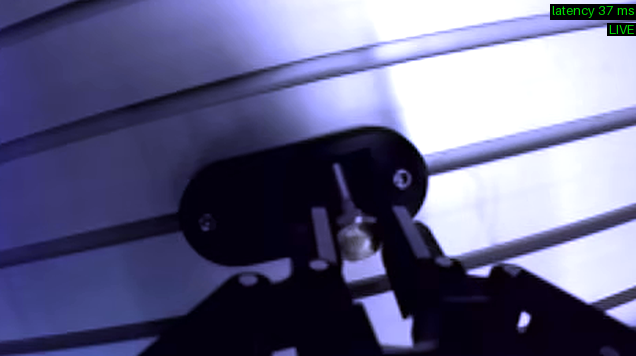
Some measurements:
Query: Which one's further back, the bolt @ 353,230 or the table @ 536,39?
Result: the table
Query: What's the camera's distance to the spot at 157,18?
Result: about 199 millimeters
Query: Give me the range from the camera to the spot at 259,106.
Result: about 212 millimeters
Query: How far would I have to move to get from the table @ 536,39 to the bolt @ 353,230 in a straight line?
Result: about 122 millimeters
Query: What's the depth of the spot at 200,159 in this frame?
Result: about 216 millimeters
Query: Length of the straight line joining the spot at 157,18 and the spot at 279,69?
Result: about 54 millimeters
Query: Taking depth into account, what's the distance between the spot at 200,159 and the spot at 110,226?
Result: about 52 millimeters
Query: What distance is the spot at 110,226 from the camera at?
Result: about 219 millimeters
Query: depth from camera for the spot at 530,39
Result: about 212 millimeters
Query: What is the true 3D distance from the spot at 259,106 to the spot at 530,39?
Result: about 122 millimeters
